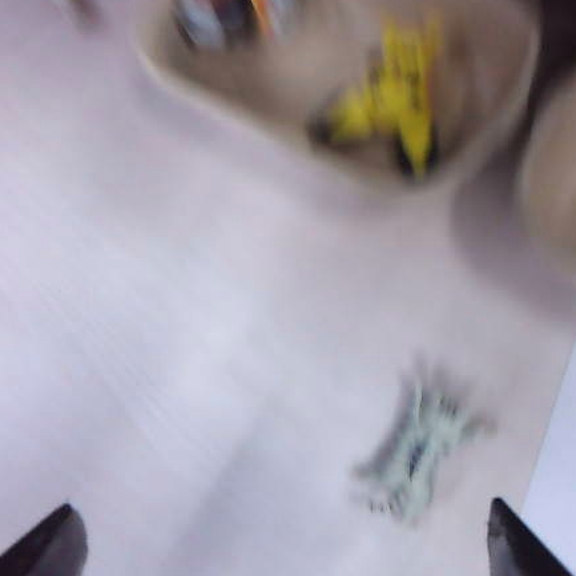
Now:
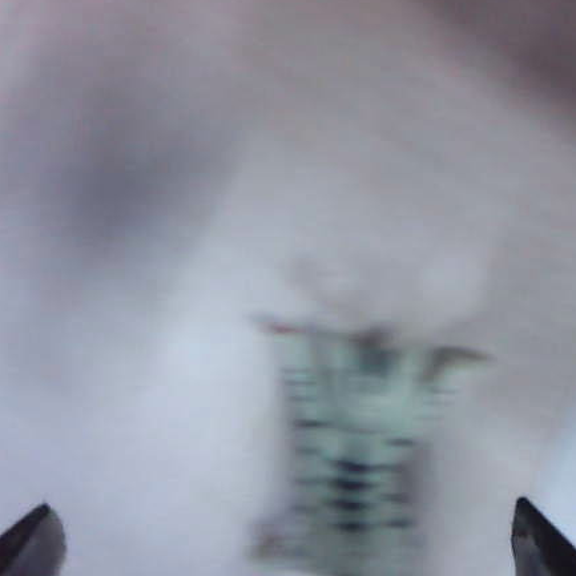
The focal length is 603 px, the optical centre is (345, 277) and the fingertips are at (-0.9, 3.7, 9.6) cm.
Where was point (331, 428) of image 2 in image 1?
[416, 432]
